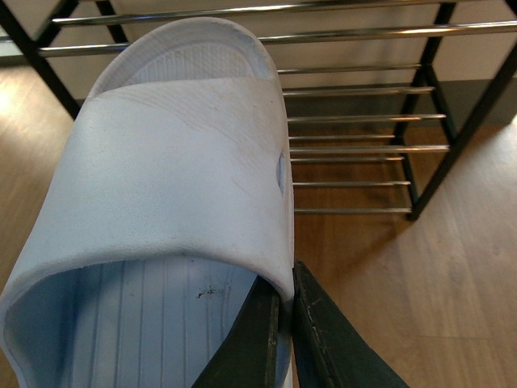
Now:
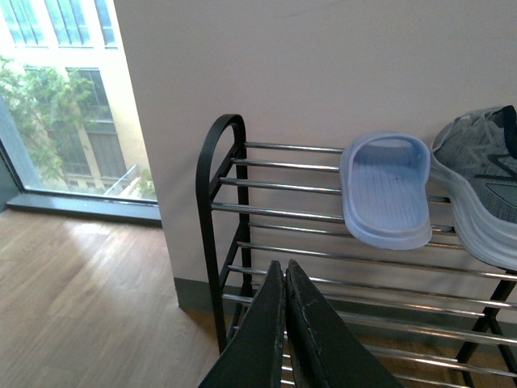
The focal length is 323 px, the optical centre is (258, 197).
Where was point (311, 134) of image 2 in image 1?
out of view
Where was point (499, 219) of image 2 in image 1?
out of view
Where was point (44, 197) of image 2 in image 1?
out of view
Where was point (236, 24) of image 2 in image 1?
out of view
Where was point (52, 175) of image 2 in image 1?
out of view
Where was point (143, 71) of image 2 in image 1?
out of view
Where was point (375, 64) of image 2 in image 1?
out of view
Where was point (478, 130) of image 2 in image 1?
out of view
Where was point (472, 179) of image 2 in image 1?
out of view
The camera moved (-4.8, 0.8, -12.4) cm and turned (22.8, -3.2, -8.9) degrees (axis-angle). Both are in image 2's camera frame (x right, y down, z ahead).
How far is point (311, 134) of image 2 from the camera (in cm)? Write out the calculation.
In image 1: out of view, so can't triangulate
Estimated depth ≈ 51.2 cm
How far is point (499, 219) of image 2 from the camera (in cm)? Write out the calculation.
In image 1: out of view, so can't triangulate
Estimated depth ≈ 26.6 cm
